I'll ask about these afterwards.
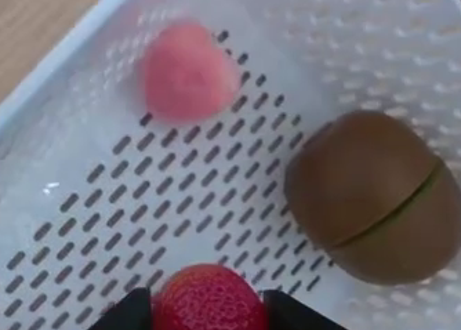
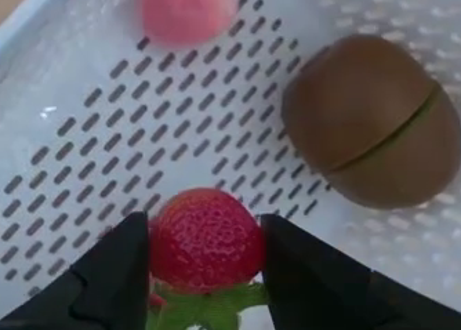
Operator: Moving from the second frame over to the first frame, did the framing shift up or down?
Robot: Up
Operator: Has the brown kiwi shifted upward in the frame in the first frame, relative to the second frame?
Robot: No
